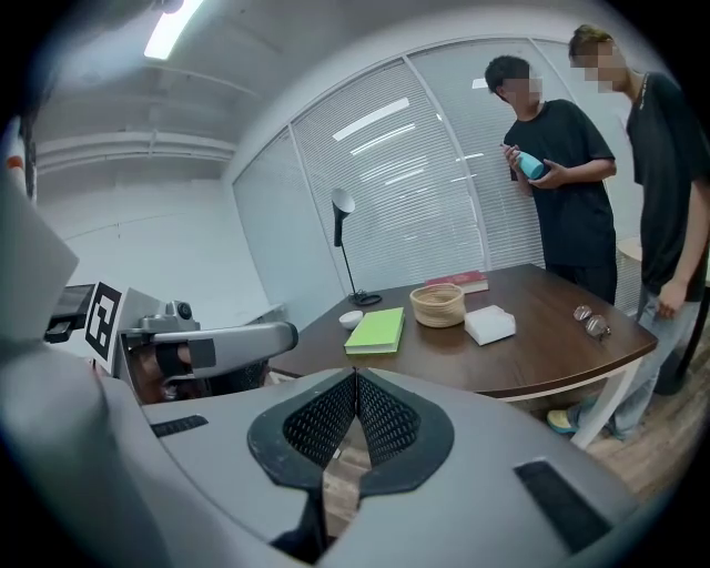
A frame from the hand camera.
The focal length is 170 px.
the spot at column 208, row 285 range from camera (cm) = 138
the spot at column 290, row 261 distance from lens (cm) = 153
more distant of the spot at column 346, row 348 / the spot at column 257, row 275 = spot at column 257, row 275
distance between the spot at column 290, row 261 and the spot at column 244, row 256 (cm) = 70
